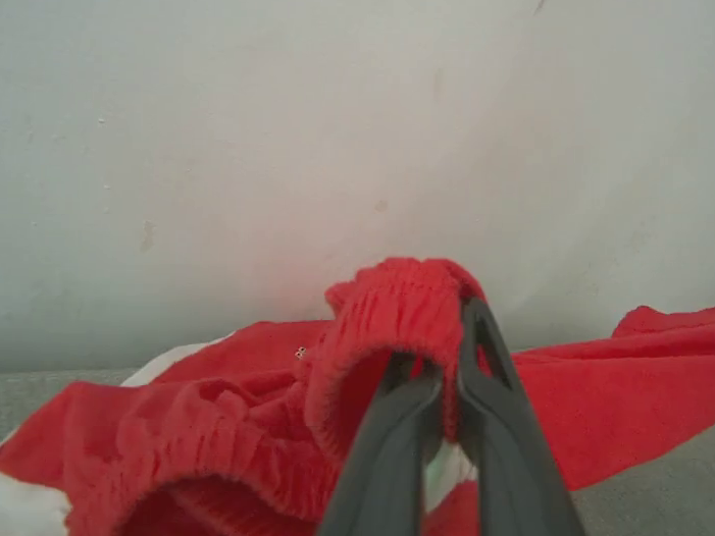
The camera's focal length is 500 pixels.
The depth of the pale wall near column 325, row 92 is 0.251 meters.
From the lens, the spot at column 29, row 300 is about 0.306 meters away.
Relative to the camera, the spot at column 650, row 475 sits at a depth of 0.304 meters.
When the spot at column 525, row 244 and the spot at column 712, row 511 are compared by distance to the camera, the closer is the spot at column 712, row 511.
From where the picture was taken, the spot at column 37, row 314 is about 0.316 meters away.
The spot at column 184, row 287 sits 0.332 meters from the camera.
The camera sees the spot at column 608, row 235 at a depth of 0.431 meters.
